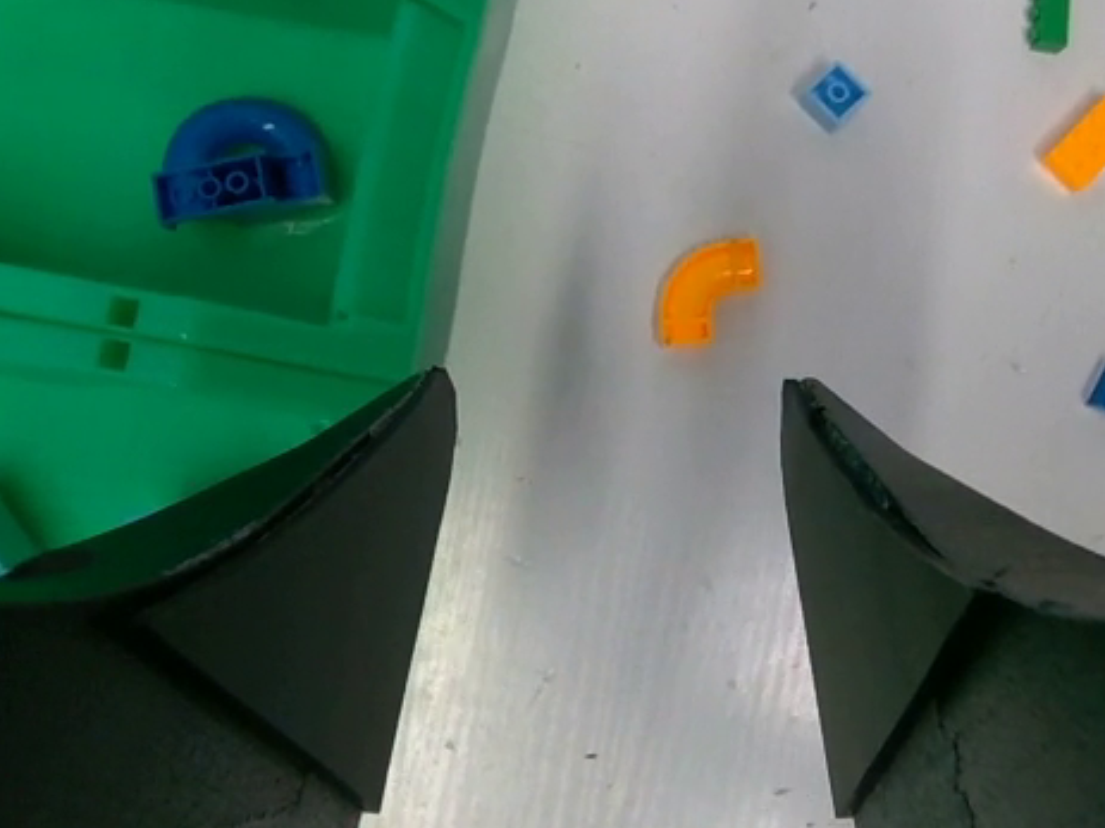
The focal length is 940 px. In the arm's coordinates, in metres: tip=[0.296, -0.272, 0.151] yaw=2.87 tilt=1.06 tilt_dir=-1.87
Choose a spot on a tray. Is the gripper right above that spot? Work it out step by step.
Tray: at (34, 39)
Spot straight below the gripper: (616, 421)
Offset right in the image ~ -0.188 m
Offset up in the image ~ 0.118 m
Image right, in the arm's axes = (cos(yaw), sin(yaw)) = (cos(2.87), sin(2.87)) = (-0.963, 0.268)
Image up, in the arm's axes = (-sin(yaw), cos(yaw)) = (-0.268, -0.963)
Move = offset right * image right + offset up * image up = -0.188 * (-0.963, 0.268) + 0.118 * (-0.268, -0.963) = (0.149, -0.164) m
New position = tip + move = (0.296, -0.272) + (0.149, -0.164) = (0.445, -0.436) m
Distance to move = sqrt(0.149**2 + (-0.164)**2) = 0.222 m
Lined up (within 0.02 m)? 0.222 >= 0.02, so no
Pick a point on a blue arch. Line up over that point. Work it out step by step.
Blue arch: at (242, 163)
Spot straight below the gripper: (616, 421)
Offset right in the image ~ -0.112 m
Offset up in the image ~ 0.073 m
Image right, in the arm's axes = (cos(yaw), sin(yaw)) = (cos(2.87), sin(2.87)) = (-0.963, 0.268)
Image up, in the arm's axes = (-sin(yaw), cos(yaw)) = (-0.268, -0.963)
Move = offset right * image right + offset up * image up = -0.112 * (-0.963, 0.268) + 0.073 * (-0.268, -0.963) = (0.088, -0.100) m
New position = tip + move = (0.296, -0.272) + (0.088, -0.100) = (0.384, -0.372) m
Distance to move = sqrt(0.088**2 + (-0.100)**2) = 0.133 m
Lined up before moving (within 0.02 m)? 0.133 >= 0.02, so no
